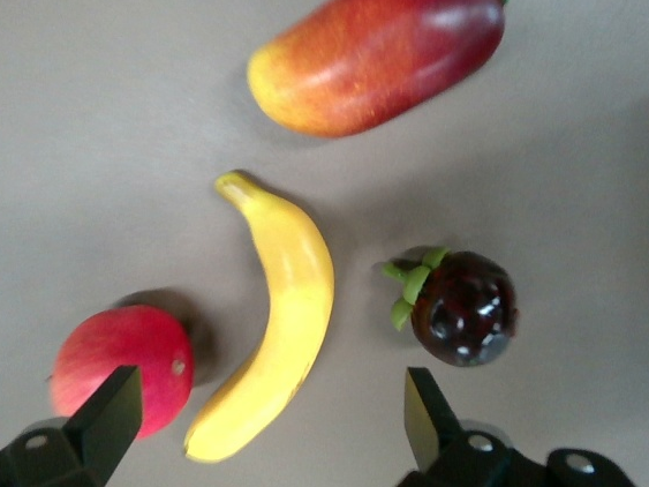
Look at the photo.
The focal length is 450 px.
### Which way is the smooth pinkish-red round fruit at (127, 335), left or right of the gripper jaws?
(A) left
(B) right
A

